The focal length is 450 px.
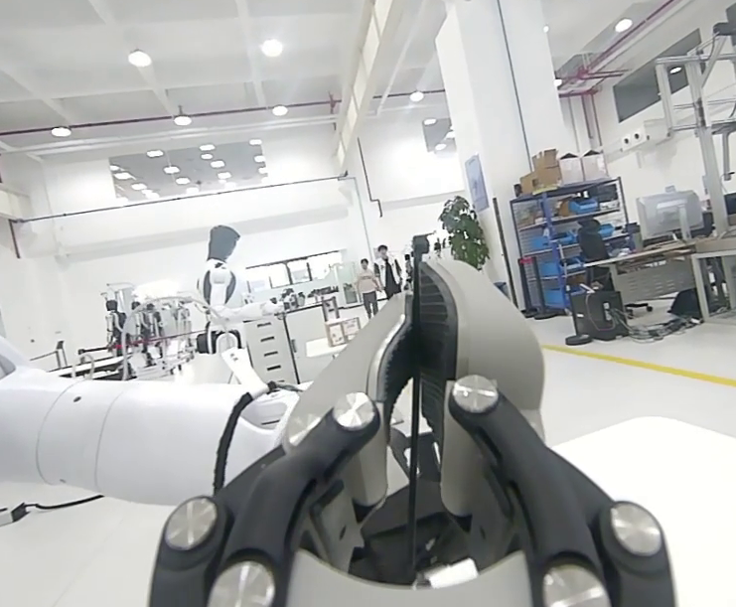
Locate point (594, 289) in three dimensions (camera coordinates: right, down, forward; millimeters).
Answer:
(2095, -131, 3835)

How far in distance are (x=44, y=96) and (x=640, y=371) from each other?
7.522 meters

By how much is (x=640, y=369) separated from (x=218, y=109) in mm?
6980

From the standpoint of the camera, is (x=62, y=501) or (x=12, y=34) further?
(x=12, y=34)

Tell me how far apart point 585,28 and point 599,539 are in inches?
313.86

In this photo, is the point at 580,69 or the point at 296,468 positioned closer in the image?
the point at 296,468

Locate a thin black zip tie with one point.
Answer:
(416, 401)

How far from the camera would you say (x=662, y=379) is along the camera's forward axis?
2.612 m

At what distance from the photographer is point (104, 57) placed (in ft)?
18.732

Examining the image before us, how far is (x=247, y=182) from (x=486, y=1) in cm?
436.0

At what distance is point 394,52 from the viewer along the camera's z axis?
6.035 m

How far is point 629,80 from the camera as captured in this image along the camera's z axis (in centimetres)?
623.7

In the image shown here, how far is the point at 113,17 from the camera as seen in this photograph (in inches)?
202.77

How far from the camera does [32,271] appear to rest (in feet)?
23.292

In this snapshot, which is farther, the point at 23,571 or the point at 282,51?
the point at 282,51

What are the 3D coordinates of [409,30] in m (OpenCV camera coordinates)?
(0.576, -3.576, 5.595)

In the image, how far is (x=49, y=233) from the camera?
23.265 feet

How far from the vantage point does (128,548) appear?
2.254 m
